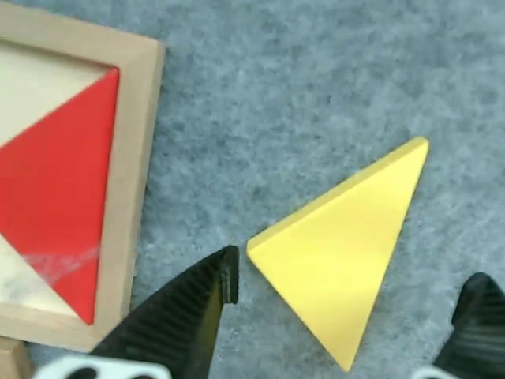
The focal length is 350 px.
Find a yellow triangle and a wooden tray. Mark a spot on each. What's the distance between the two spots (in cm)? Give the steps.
Yellow triangle: at (339, 260), depth ≈ 12.5 cm
Wooden tray: at (134, 158), depth ≈ 11.2 cm
Gap in the image plane ≈ 7.6 cm
Depth gap = 12.5 - 11.2 = 1.3 cm
Distance = sqrt(gap in the image plane^2 + depth gap^2) = sqrt(7.6^2 + 1.3^2) = 7.7 cm
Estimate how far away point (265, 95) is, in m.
0.113
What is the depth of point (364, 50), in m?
0.108
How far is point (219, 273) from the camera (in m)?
0.107
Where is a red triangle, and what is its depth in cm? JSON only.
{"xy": [54, 174], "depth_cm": 11.4}
